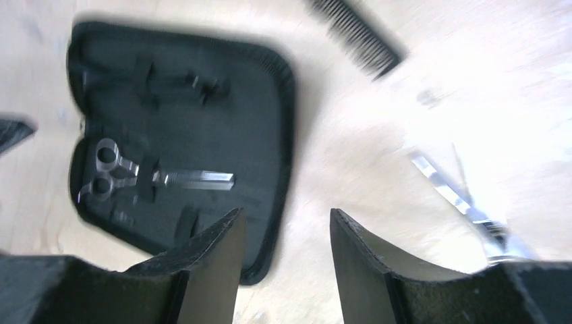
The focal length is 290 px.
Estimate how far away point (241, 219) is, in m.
0.127
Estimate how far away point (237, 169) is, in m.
0.234
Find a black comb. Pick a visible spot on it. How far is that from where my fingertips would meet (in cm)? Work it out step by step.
Where the fingertips would meet: at (287, 218), depth ~ 14.8 cm
Black comb: at (376, 57), depth ~ 20.1 cm
Forward = object depth - fingertip depth = 20.1 - 14.8 = 5.3 cm
Right of the fingertips ~ 6.0 cm
Down from the fingertips ~ -10.1 cm
Total distance = sqrt(forward**2 + right**2 + down**2) = sqrt(5.3**2 + 6.0**2 + (-10.1)**2) = 12.9 cm
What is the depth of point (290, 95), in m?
0.197
